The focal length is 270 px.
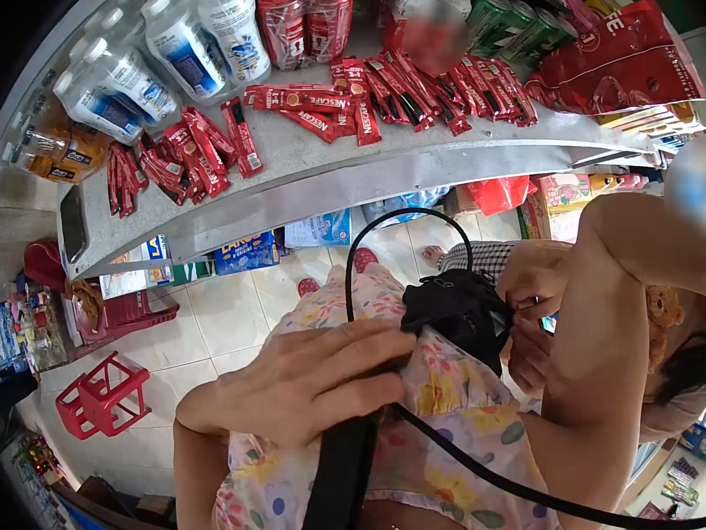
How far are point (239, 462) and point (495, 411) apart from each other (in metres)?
0.20

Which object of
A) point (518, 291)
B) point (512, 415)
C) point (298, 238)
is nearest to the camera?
point (512, 415)

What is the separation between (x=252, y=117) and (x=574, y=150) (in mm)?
1214

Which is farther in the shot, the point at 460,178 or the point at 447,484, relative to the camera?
the point at 460,178

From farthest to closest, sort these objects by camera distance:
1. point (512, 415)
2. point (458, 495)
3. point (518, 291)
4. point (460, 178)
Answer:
point (460, 178)
point (518, 291)
point (512, 415)
point (458, 495)

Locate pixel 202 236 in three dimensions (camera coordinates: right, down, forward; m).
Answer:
(-0.459, -0.091, 0.730)

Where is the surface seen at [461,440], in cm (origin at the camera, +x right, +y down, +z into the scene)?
(6.6, 11.0, 13.4)

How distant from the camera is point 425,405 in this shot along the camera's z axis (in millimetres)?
158

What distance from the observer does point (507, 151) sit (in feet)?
2.60

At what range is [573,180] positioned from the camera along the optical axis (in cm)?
108.7

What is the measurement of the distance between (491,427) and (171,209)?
0.45 meters

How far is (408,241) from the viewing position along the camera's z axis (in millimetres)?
1336

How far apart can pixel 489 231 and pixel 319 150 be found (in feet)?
4.31

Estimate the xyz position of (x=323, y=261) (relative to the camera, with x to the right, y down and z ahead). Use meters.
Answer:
(-0.145, -0.015, 1.311)

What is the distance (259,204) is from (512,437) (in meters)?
0.78

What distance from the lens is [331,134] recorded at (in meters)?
0.34

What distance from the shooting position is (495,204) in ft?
3.09

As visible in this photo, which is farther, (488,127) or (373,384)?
(488,127)

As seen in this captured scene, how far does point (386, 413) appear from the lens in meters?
0.16

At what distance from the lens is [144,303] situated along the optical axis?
959mm

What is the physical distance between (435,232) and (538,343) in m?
1.19

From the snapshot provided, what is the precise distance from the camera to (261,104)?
311 millimetres
